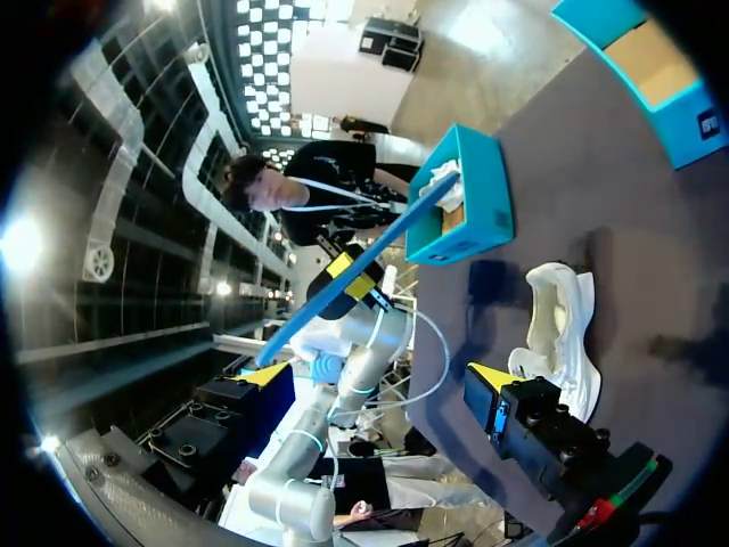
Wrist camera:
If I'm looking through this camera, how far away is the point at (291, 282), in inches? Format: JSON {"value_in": 294.9}
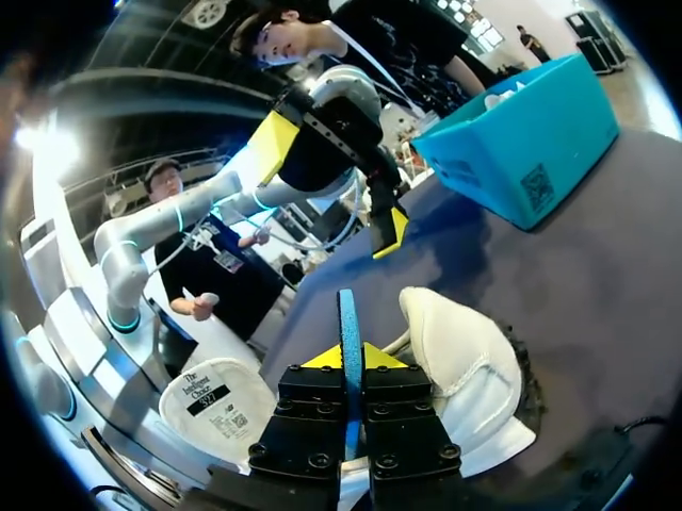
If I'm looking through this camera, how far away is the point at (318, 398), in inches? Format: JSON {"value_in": 2.8}
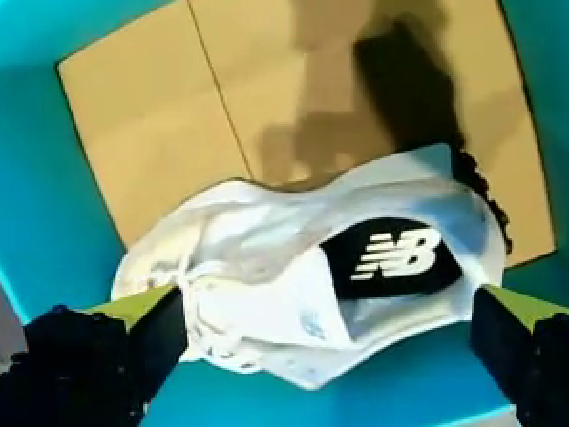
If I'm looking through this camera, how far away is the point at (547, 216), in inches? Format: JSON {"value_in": 10.4}
